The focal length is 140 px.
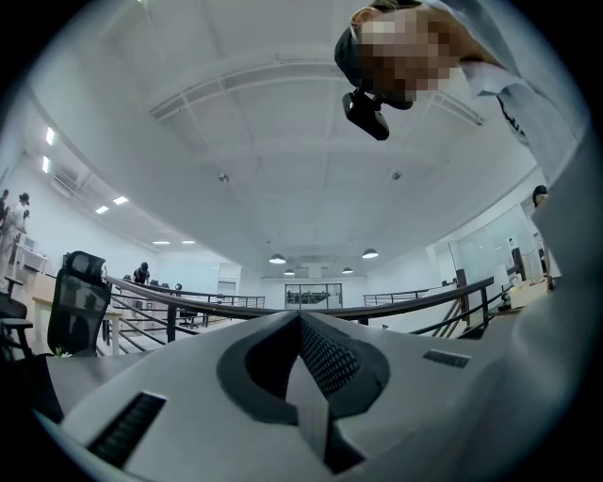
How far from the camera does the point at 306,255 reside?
716.5 centimetres

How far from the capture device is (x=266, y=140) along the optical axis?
2.182 metres

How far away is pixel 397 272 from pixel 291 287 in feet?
14.896

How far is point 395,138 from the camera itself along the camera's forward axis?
1.985 meters

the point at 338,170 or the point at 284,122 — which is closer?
the point at 284,122

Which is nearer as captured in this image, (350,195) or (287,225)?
(350,195)

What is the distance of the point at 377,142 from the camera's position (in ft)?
6.961

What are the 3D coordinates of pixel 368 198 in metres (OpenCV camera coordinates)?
(1.806, -1.146, 3.560)

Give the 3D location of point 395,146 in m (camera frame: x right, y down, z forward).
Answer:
(1.767, -1.788, 2.125)

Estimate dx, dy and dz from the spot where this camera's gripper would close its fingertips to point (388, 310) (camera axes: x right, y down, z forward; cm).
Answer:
(53.9, 38.7, 65.7)

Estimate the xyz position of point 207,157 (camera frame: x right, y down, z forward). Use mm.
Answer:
(-1895, -1674, 2330)

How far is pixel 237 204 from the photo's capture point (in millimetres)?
3837

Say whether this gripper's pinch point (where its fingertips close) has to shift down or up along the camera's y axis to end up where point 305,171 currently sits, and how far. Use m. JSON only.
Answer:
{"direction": "up", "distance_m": 1.528}

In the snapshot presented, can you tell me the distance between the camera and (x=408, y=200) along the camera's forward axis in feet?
11.382

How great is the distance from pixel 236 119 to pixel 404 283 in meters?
6.475

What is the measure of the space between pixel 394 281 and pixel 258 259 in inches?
224.73

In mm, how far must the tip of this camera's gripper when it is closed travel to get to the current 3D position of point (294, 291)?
6661

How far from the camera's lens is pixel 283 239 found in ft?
18.994

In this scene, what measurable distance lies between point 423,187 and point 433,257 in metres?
2.029

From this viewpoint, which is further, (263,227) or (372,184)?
(263,227)

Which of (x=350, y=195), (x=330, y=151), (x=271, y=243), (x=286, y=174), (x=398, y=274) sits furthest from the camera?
(x=271, y=243)

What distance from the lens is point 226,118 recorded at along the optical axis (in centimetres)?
169.4

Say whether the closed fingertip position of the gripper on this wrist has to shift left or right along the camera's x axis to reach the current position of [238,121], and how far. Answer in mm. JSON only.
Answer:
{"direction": "left", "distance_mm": 1021}

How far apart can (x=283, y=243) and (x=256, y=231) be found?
1329mm

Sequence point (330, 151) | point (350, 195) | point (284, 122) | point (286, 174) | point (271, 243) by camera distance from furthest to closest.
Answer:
1. point (271, 243)
2. point (350, 195)
3. point (286, 174)
4. point (330, 151)
5. point (284, 122)

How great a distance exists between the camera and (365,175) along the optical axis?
2.892m

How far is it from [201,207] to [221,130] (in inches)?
66.34
